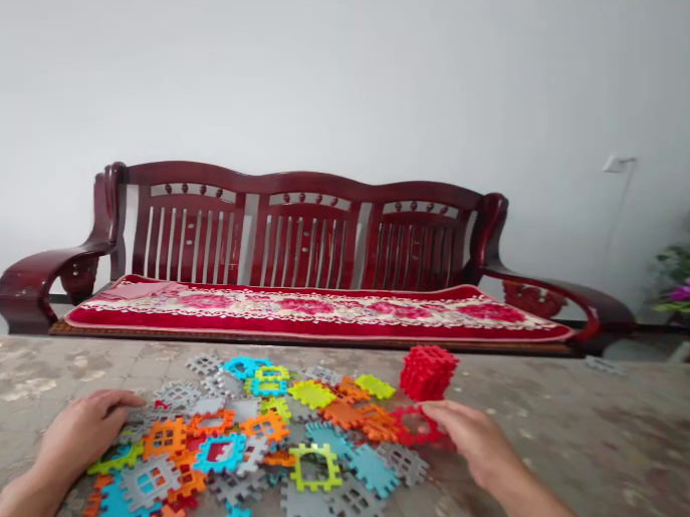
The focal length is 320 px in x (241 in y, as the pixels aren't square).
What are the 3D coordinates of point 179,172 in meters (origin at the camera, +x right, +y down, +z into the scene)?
(-0.662, -0.468, 1.162)

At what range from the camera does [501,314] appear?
4.648 feet

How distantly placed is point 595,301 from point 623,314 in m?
0.129

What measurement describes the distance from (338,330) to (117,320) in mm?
633

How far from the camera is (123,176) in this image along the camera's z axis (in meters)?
1.068

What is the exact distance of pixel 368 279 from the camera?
1.494 metres

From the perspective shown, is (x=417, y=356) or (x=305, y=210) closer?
(x=417, y=356)

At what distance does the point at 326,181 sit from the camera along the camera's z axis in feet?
4.524

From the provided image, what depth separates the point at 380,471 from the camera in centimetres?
36.8

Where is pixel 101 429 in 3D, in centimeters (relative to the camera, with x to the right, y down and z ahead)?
(-25.9, 24.8, 28.0)

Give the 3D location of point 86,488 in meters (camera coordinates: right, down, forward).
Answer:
(-0.251, 0.306, 0.250)

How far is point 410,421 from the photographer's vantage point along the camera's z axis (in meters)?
0.453

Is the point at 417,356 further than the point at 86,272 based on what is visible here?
No

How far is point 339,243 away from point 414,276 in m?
0.409

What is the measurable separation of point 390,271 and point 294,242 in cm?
47.3

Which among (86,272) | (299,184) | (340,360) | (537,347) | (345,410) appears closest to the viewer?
(345,410)

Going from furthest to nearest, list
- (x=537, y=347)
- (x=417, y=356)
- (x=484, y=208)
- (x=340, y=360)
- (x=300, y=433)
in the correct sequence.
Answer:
1. (x=484, y=208)
2. (x=537, y=347)
3. (x=340, y=360)
4. (x=417, y=356)
5. (x=300, y=433)

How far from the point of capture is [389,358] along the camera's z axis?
2.141 feet

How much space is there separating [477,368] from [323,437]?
40.8 cm

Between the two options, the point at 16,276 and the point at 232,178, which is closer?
the point at 16,276

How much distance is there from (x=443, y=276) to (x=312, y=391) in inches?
50.31

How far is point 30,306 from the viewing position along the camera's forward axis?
0.629 meters

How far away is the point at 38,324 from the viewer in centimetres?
66.3
